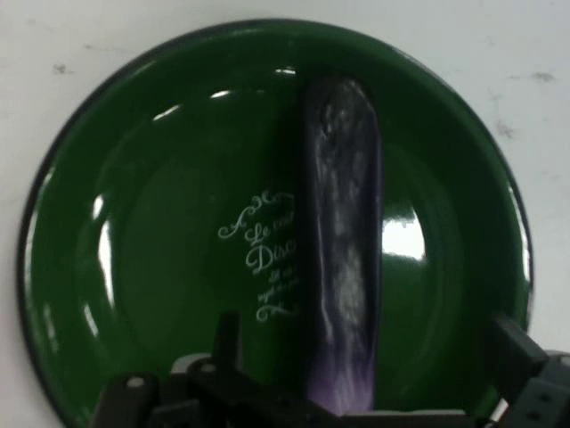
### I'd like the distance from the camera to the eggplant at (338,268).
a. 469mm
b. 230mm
b. 230mm

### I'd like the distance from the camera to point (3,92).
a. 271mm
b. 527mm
a. 271mm

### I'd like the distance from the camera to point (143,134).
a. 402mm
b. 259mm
b. 259mm

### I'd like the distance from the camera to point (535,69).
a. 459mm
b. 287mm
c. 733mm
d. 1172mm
b. 287mm

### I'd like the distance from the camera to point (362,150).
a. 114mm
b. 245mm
b. 245mm

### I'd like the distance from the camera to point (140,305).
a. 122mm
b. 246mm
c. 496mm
b. 246mm

